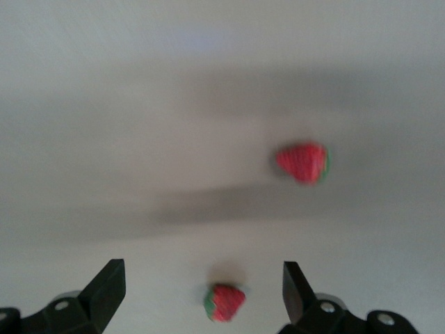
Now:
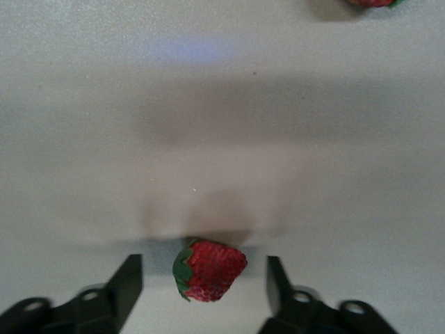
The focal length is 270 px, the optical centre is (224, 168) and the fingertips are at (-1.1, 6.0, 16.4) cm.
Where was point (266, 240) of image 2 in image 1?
[256, 284]
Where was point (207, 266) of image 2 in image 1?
[223, 302]
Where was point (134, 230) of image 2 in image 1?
[181, 281]
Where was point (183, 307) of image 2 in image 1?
[210, 326]
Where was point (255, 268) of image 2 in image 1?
[251, 301]
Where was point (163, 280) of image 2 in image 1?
[198, 310]
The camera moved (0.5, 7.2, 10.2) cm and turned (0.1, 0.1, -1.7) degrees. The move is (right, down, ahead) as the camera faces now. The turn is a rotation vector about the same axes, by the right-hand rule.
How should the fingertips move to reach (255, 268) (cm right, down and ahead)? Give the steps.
Same point in image 1: (251, 301)
Lens distortion: small
With the camera's turn undone = (251, 301) rotated by (-0.1, -0.1, 1.7) degrees = (247, 302)
Disparity in y = 302 − 268 = 34 px
Pixels from centre = 302 − 168 = 134 px
Depth = (focal length × move down − pixels from centre × move ahead) ÷ disparity = (270 × 7.2 − 134 × 10.2) ÷ 34 = (1944 − 1366.8) ÷ 34 = 577.2 ÷ 34 = 17.0 cm
Right of the camera = (x − centre x) × depth ÷ focal length = (255 − 224) × 17.0 ÷ 270 = 2.0 cm
Down from the camera = (y − centre y) × depth ÷ focal length = (268 − 168) × 17.0 ÷ 270 = 6.3 cm
From the fingertips = (right, down, depth) − fingertips = (2.0, 6.3, 17.0) − (-1.1, 6.0, 16.4) = (3.1, 0.3, 0.6) cm
Between the fingers? maybe
